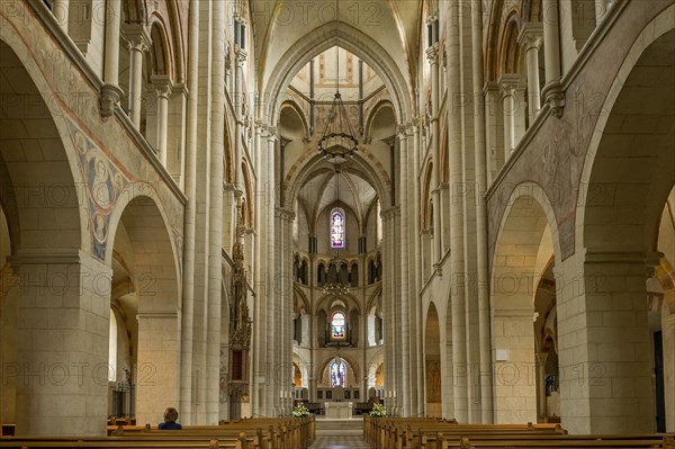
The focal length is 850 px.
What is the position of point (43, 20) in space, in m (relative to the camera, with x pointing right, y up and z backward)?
(-3.34, 2.31, -9.68)

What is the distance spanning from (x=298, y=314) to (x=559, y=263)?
146ft

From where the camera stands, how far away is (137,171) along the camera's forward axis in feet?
46.9

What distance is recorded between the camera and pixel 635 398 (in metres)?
11.1

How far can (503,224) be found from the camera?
55.0 feet

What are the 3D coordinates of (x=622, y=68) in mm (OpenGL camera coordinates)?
(3250, 1782, -9703)

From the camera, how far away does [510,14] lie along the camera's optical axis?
54.6ft

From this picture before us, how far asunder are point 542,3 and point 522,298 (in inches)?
252

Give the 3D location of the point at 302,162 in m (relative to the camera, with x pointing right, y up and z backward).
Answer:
(-1.89, 3.30, -45.38)

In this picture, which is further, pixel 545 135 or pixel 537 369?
pixel 537 369

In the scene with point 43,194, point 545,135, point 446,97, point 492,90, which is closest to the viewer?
point 43,194

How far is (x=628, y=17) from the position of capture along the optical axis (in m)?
9.54

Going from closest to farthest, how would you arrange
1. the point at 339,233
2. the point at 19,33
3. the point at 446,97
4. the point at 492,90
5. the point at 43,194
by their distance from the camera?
the point at 19,33 → the point at 43,194 → the point at 492,90 → the point at 446,97 → the point at 339,233

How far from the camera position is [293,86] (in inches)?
1716

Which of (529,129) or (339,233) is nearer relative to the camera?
(529,129)

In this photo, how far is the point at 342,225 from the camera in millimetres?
59188

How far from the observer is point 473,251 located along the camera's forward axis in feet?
63.2

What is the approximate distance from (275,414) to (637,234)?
91.5ft

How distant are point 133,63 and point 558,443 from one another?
32.5 ft

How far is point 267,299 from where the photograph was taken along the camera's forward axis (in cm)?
3519

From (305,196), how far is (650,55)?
48.0m

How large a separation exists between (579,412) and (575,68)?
4.66m

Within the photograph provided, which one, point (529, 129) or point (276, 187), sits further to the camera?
point (276, 187)
